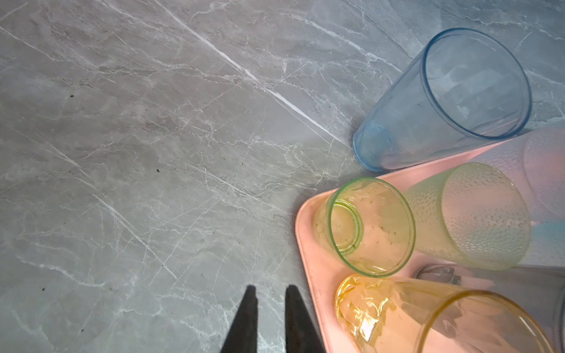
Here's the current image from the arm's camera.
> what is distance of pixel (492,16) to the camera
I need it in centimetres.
38.9 centimetres
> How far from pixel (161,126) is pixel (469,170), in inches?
11.8 inches
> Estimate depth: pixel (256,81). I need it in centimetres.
30.0 centimetres
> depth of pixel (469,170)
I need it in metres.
0.203 metres
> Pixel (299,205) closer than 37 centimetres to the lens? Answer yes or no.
yes
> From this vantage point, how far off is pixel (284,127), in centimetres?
29.4 centimetres
